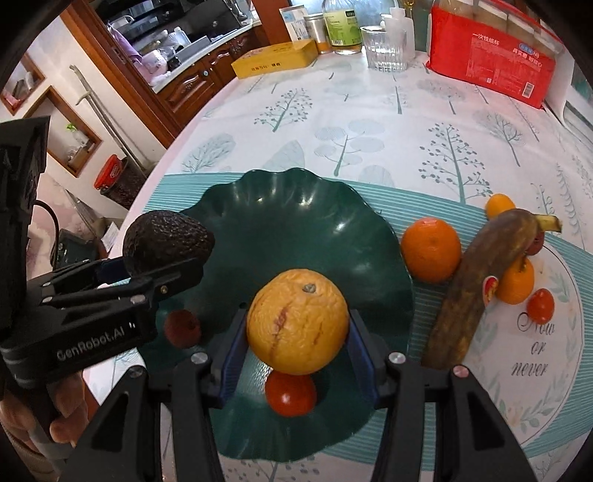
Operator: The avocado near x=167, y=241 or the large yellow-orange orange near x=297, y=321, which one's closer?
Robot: the large yellow-orange orange
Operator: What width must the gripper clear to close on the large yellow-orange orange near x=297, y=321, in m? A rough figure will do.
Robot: ~0.05 meters
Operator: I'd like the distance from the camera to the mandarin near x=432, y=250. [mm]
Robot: ~126 millimeters
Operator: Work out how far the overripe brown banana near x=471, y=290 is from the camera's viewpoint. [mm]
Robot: ~107 millimeters
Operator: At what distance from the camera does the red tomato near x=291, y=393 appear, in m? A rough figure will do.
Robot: ~0.12 meters
